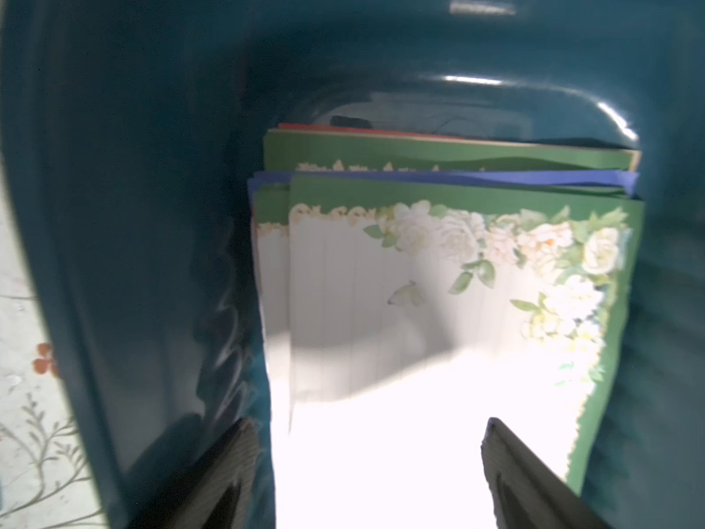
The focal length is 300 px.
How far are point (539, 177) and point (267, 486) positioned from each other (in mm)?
140

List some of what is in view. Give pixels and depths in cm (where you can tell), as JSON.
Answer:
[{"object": "stationery paper", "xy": [448, 274], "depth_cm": 9.8}, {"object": "storage box", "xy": [128, 229]}]

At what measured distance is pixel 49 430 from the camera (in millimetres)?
135

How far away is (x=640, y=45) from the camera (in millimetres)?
76

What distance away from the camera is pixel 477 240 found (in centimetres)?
9.4

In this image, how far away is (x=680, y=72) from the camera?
7.5cm

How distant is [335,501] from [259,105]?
0.459 ft

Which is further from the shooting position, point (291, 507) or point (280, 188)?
point (291, 507)

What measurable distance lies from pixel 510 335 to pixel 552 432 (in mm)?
44

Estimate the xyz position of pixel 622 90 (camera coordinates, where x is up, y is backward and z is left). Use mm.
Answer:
(50, -87, -83)

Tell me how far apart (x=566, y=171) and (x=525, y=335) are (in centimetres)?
5.4

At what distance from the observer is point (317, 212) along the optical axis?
0.092 meters

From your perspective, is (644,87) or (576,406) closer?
(644,87)

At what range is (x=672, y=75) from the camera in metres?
0.077

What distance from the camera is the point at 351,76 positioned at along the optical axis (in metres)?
0.094

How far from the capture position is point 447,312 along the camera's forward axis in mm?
102

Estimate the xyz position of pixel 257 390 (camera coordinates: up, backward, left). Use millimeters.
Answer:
(-45, -117, 36)
